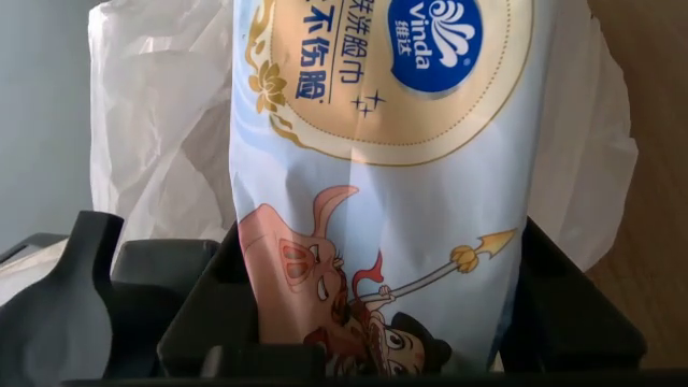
**Question:** So is the point at (603, 99) further from the camera than 8.8 cm, would you say?
(1) No
(2) Yes
**Answer:** 2

**Question:** Give me the depth of the point at (672, 255).
(1) 14 cm
(2) 21 cm
(3) 31 cm
(4) 9 cm
**Answer:** 2

**Question:** I'd like the distance from the camera to the point at (659, 276).
(1) 13 cm
(2) 20 cm
**Answer:** 2

**Question:** distance from camera to the point at (206, 184)?
(1) 16 cm
(2) 27 cm
**Answer:** 1

